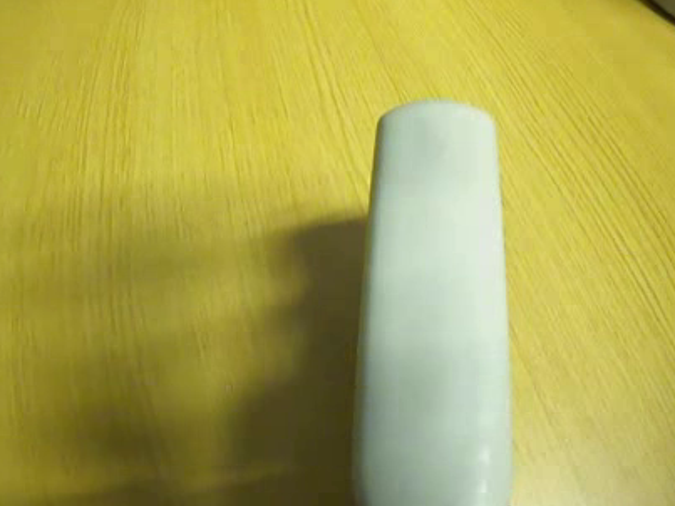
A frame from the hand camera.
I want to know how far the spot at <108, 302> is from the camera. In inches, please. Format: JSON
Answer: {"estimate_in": 8.3}
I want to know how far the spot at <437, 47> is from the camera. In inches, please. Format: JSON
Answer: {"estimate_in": 11.3}
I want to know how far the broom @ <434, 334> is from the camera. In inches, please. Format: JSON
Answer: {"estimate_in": 4.3}
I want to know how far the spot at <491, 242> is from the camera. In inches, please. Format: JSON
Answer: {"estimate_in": 4.7}
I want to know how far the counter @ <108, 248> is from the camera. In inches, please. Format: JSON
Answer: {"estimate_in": 8.8}
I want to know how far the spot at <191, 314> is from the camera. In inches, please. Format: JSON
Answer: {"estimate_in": 8.2}
